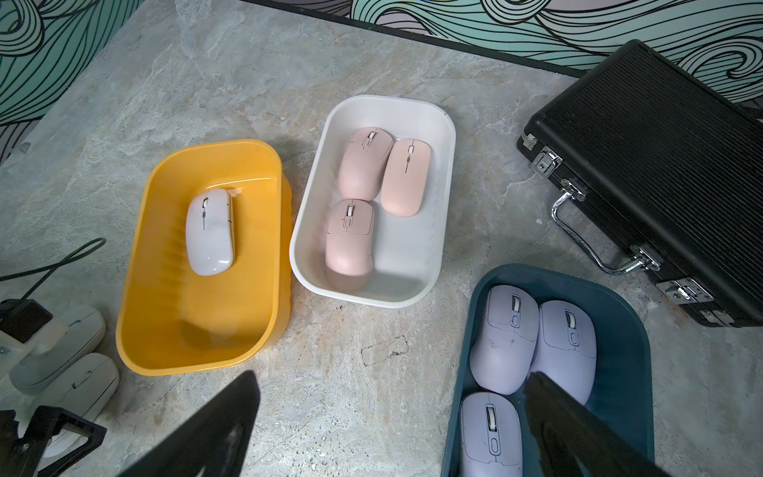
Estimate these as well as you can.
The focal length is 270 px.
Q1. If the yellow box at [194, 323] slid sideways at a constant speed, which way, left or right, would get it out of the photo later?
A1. right

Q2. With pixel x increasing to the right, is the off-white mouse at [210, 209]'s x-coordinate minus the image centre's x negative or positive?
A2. negative

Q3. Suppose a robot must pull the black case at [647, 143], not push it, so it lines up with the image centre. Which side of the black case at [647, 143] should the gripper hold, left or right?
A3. left

